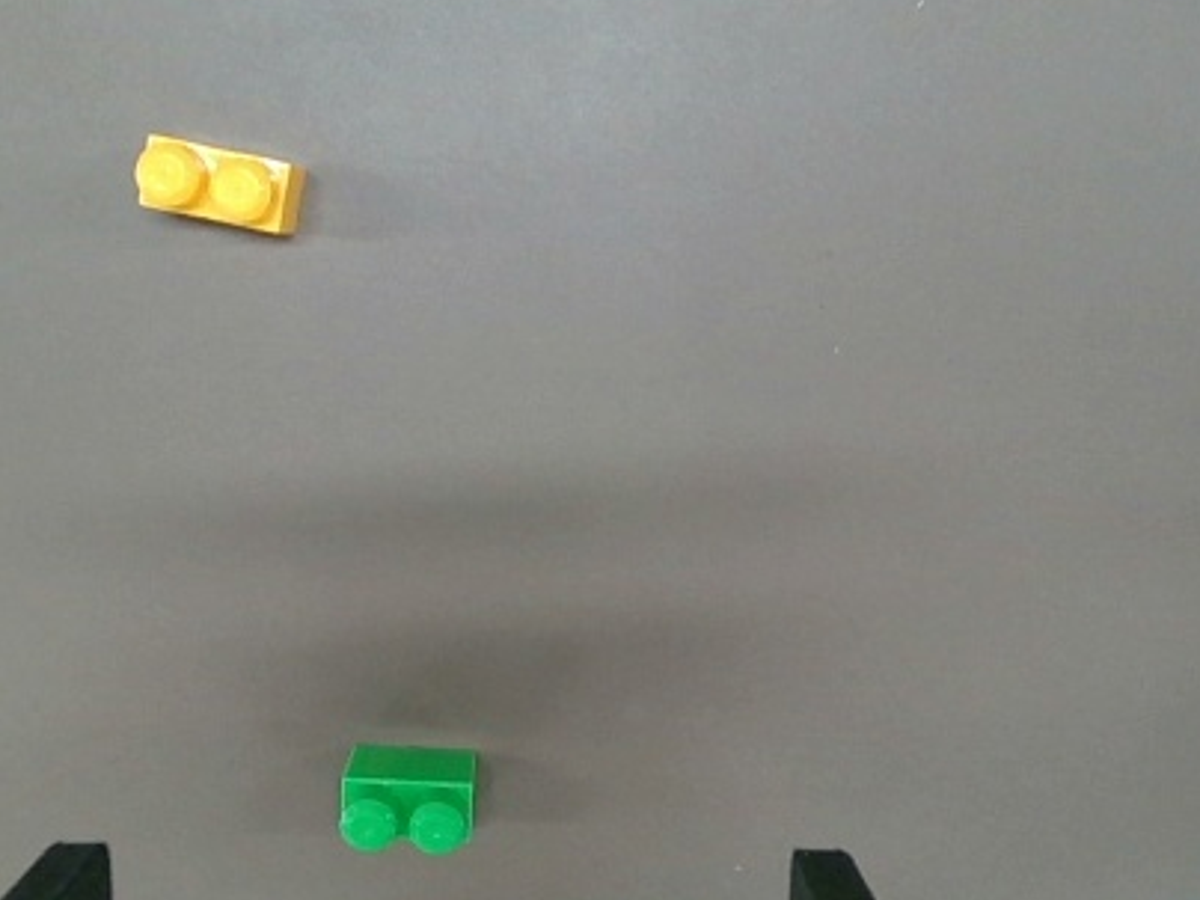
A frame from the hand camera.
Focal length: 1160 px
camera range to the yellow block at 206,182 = 0.49m.
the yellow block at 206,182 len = 0.07m.
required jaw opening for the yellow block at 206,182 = 0.03m.
